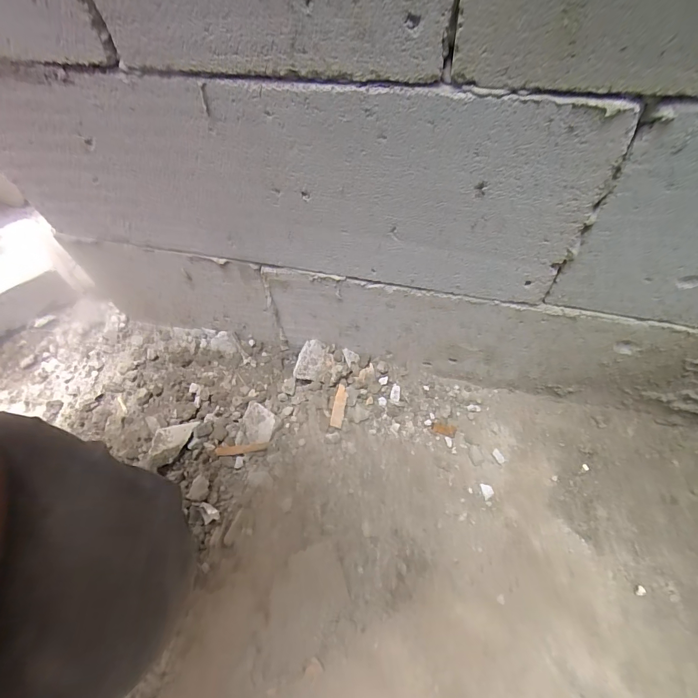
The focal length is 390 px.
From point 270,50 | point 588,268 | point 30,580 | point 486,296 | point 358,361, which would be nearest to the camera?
point 30,580

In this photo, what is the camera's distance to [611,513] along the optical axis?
0.479 m

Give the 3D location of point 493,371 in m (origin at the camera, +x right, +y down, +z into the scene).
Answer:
(0.196, 0.031, 0.526)

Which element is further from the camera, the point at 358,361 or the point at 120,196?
the point at 358,361

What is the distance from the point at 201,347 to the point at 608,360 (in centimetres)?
58.0

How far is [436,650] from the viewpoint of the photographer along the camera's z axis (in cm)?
42.6

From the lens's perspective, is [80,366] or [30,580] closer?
[30,580]

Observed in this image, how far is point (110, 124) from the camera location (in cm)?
33.8

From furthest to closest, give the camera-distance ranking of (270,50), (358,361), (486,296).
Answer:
1. (358,361)
2. (486,296)
3. (270,50)

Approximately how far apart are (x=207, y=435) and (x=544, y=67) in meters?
0.527

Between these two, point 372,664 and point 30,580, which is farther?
point 372,664

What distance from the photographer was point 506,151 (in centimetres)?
27.3

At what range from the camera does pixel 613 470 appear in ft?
1.647

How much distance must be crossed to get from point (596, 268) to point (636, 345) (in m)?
0.126

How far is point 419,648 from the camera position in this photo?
0.428 metres

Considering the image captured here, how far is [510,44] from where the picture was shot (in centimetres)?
22.4

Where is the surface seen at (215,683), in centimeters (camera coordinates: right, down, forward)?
(-14.4, 35.9, 41.6)

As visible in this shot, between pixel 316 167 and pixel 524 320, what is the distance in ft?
0.882

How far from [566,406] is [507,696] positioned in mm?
347

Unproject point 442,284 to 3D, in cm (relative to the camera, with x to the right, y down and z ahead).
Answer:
(9.9, -6.8, 40.7)

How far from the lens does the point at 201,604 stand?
440 millimetres

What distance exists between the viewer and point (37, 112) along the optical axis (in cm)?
34.9

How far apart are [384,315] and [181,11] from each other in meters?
0.326
